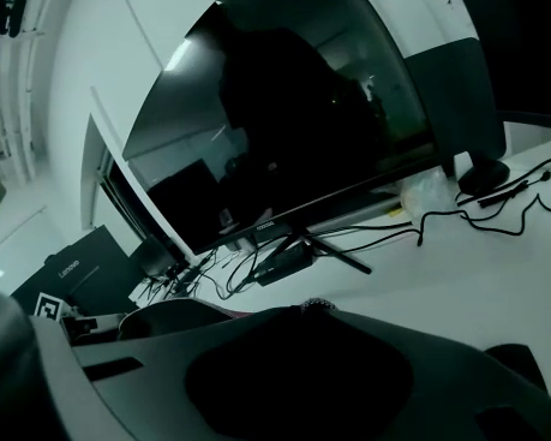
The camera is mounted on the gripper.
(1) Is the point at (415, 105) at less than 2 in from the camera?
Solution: no
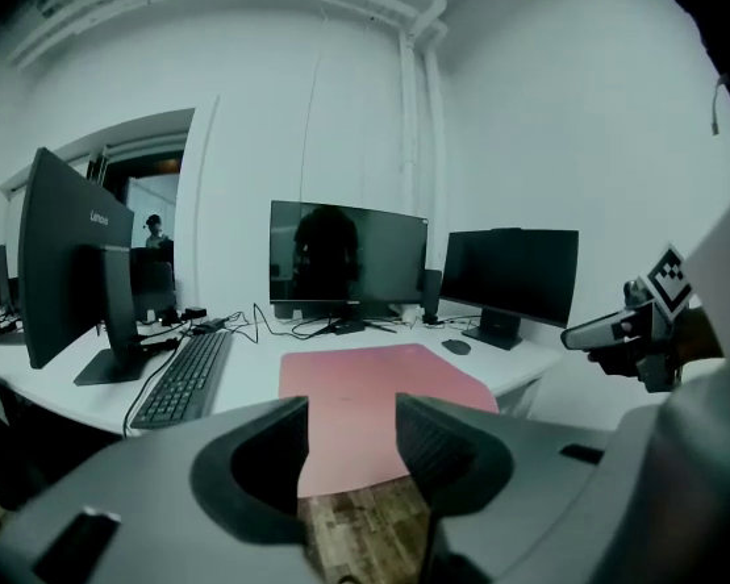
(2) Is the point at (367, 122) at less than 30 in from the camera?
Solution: no
